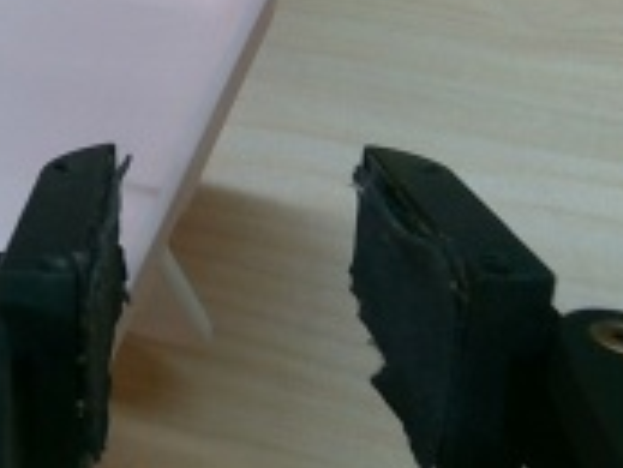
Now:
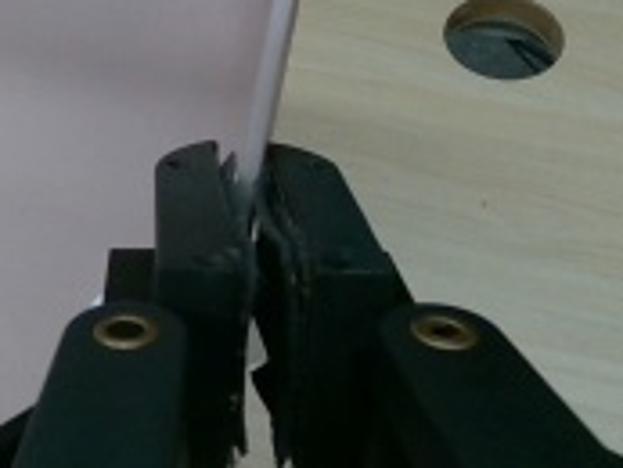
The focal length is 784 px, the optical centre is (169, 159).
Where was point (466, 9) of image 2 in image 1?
out of view
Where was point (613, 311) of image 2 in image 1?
out of view
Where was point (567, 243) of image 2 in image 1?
[585, 31]
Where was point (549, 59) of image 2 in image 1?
out of view
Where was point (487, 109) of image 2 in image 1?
out of view
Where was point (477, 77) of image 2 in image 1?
out of view
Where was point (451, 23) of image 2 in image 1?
out of view
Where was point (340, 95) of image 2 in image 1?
out of view
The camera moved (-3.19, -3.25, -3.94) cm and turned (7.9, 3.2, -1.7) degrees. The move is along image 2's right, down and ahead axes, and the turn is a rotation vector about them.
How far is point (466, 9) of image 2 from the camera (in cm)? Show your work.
Match in image 1: out of view, so can't triangulate
Depth ≈ 35.7 cm
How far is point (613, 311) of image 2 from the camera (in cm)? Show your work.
Match in image 1: out of view, so can't triangulate
Depth ≈ 27.0 cm
